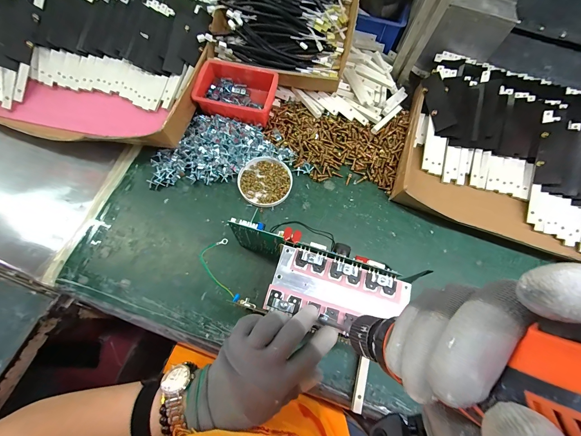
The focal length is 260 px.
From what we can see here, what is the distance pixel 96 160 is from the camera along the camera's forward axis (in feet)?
1.674

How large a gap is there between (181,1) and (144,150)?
0.319 m

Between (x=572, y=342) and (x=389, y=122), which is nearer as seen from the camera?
(x=572, y=342)

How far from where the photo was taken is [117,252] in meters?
0.441

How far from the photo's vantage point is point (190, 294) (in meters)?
0.425

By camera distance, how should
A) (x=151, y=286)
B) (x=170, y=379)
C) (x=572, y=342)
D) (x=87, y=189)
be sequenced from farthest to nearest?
1. (x=87, y=189)
2. (x=151, y=286)
3. (x=170, y=379)
4. (x=572, y=342)

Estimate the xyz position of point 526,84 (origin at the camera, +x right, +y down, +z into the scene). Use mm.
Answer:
(486, -275, 541)

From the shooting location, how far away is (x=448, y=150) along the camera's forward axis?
51.4 cm

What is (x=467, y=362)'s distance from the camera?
4.01 inches

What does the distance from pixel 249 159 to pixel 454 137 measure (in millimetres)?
398

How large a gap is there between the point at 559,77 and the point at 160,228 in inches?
38.66

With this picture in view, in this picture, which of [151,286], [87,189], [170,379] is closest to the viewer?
[170,379]

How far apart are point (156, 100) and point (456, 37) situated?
622mm

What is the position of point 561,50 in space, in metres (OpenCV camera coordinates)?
(0.712, -0.442, 0.692)

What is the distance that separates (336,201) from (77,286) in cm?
45.6

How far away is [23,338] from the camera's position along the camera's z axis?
39.6 centimetres

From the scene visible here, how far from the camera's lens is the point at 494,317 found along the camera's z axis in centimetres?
10.5

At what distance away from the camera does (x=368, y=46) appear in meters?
0.580

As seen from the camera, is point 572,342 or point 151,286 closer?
point 572,342

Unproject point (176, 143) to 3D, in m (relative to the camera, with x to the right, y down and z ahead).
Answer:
(-0.214, -0.139, 0.490)

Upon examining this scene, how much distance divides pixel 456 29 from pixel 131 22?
0.651 m

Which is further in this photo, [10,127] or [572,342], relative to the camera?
[10,127]

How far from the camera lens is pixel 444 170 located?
0.509 m
